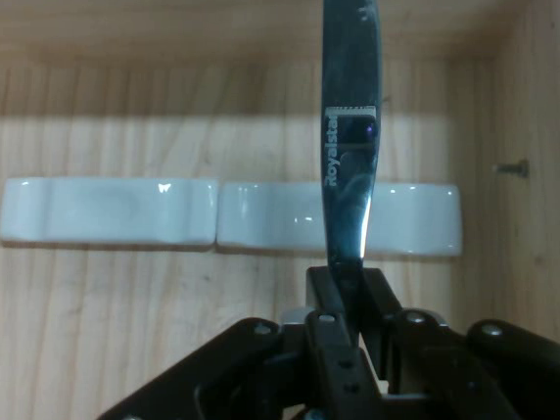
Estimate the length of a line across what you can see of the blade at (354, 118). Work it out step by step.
Actual span: about 1.6 cm
Opposite edges: (322, 118), (379, 119)
Apparent span = sqrt((379 - 322)^2 + (119 - 118)^2) = 57 px
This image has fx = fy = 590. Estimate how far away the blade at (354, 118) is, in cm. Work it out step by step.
Distance = focal length * actual span / apparent span = 590 * 1.6 / 57 = 16.6 cm
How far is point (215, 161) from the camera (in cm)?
30.4
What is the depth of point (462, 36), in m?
0.27
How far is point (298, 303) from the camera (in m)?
0.28
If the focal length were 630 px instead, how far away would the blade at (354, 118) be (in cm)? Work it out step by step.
Distance = focal length * actual span / apparent span = 630 * 1.6 / 57 = 17.7 cm
